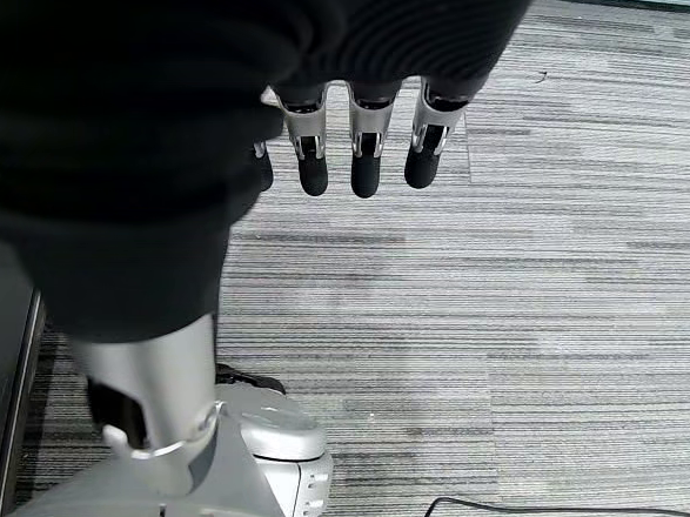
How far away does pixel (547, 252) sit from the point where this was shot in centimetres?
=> around 67.1 centimetres
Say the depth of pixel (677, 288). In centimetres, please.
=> around 66.8 centimetres
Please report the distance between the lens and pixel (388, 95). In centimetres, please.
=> around 13.1 centimetres
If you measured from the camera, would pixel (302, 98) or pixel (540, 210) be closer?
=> pixel (302, 98)
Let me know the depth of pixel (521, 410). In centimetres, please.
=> around 58.2 centimetres
